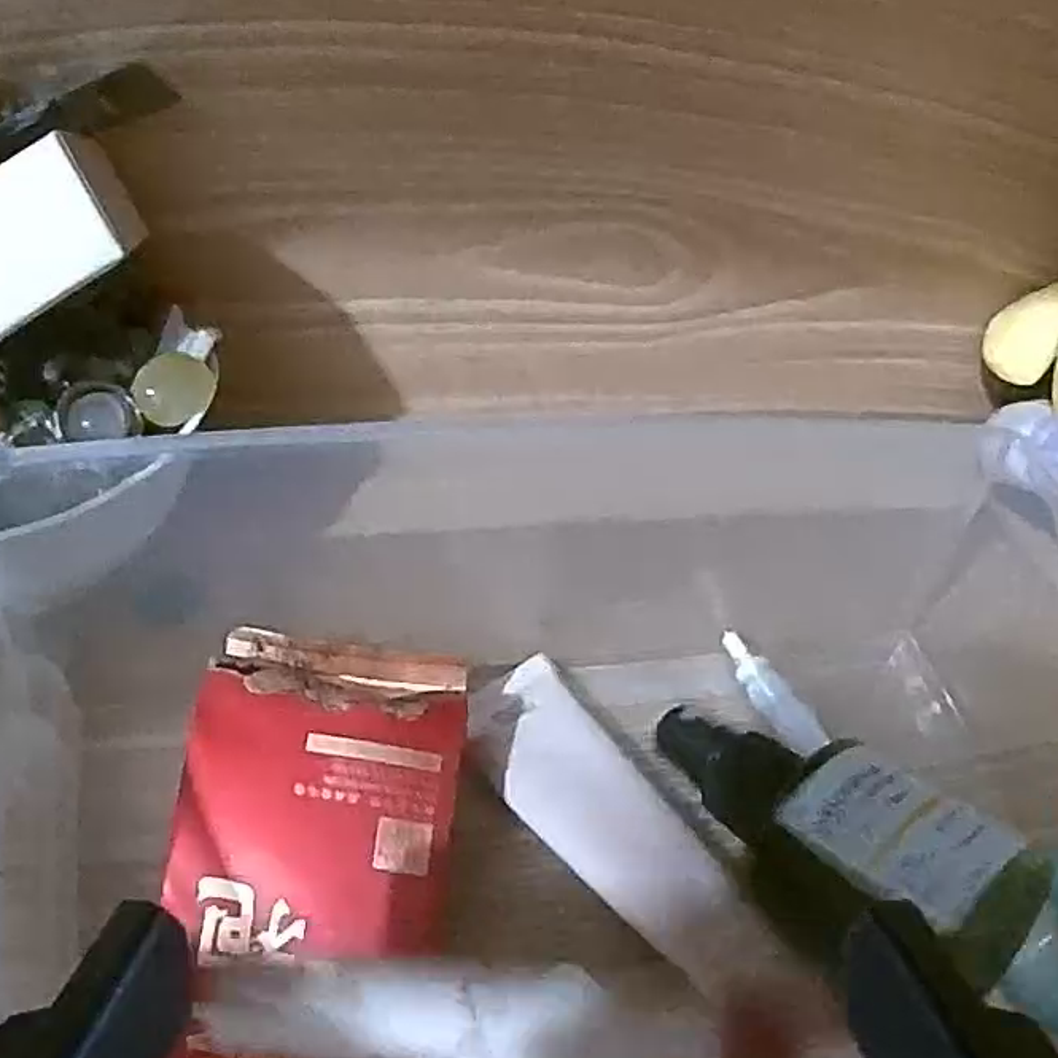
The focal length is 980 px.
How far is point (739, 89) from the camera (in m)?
0.255
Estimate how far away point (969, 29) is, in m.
0.245
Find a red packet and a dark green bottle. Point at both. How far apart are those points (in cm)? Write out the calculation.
Red packet: at (318, 758), depth: about 18.7 cm
Dark green bottle: at (839, 831), depth: about 17.6 cm
Gap in the image plane: about 10.0 cm
Depth gap = 18.7 - 17.6 = 1.1 cm
Total distance = sqrt(gap in the image plane^2 + depth gap^2) = sqrt(10.0^2 + 1.1^2) = 10.1 cm
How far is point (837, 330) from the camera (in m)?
0.330
